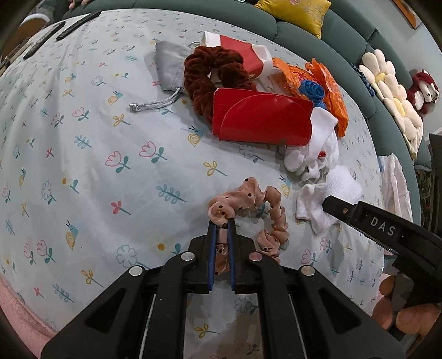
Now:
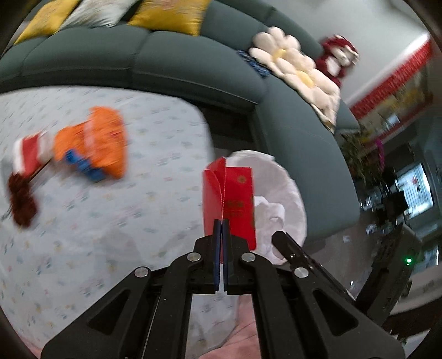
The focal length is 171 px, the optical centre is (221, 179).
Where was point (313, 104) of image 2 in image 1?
[404, 133]
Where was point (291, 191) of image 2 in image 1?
[407, 200]
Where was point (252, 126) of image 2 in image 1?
hidden
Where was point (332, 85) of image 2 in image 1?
[419, 119]
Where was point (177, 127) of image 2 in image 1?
[355, 115]
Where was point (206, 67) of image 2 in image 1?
[336, 71]
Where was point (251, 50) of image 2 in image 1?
[361, 66]
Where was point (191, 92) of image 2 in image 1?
hidden
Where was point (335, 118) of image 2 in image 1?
[417, 152]
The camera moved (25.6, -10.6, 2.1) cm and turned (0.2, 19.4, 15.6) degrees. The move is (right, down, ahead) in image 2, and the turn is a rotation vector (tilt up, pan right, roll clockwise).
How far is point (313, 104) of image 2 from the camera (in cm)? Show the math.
Same point in image 1: (404, 133)
Lens distortion: too large to triangulate
Depth by eye ≈ 103.2 cm
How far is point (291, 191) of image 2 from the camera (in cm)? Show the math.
Same point in image 1: (407, 200)
Lens distortion: too large to triangulate
Depth by eye ≈ 43.0 cm
